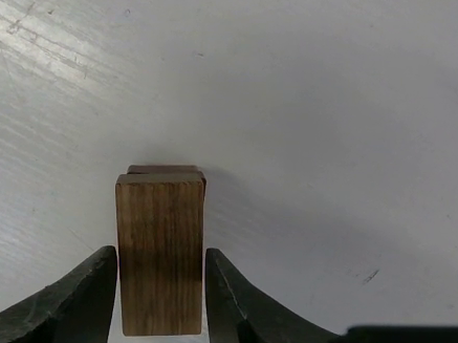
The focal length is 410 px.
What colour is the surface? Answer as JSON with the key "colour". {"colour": "light grey"}
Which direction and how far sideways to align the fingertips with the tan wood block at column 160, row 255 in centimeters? 0.1 right
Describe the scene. Two black gripper fingers are on either side of a brown wooden block, with the edge of another wooden piece showing just behind it. The surface below is plain light grey with some scuff marks and a soft shadow. The rest of the surface in view is empty.
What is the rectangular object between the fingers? A wooden block
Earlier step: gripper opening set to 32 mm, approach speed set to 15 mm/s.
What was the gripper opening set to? 32 mm
